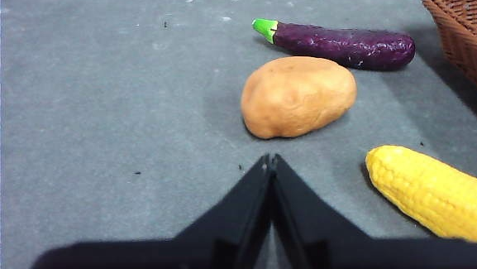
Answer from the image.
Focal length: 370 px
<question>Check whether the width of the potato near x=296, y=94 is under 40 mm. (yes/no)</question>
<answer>No</answer>
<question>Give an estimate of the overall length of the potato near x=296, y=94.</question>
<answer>About 92 mm</answer>
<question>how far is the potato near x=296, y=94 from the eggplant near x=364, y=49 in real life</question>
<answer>About 137 mm</answer>
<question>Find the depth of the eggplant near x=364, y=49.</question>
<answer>About 377 mm</answer>
